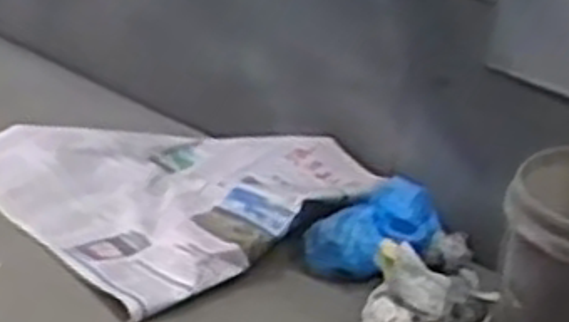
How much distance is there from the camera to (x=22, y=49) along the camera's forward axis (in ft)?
8.712

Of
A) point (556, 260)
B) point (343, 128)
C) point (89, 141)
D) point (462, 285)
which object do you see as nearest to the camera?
point (556, 260)

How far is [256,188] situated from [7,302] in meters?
0.547

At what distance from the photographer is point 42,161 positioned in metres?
2.039

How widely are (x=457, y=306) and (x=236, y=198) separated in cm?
42.9

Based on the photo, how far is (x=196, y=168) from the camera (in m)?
2.053

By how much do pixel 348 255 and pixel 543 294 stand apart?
32.9 cm

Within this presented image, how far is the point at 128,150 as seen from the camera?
6.999ft

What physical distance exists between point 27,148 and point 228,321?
62.6cm

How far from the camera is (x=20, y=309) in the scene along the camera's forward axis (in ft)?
5.339

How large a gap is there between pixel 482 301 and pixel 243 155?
1.749 ft

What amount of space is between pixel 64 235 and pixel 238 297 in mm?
332

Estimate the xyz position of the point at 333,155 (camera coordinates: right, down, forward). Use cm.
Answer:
(9.1, -1.1, 211.0)

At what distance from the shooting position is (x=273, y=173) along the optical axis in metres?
2.037

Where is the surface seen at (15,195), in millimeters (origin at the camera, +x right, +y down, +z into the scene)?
(-469, 60, 1959)

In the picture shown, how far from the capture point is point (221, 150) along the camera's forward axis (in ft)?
6.911

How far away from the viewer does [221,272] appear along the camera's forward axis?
5.760ft

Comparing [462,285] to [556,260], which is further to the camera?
[462,285]

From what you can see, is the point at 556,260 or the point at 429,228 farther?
the point at 429,228

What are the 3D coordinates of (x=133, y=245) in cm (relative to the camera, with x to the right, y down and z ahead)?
(-24.9, 13.9, 184.7)

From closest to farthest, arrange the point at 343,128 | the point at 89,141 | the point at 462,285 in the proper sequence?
the point at 462,285
the point at 89,141
the point at 343,128

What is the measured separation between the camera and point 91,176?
2.045 metres

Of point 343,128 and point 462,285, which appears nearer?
point 462,285
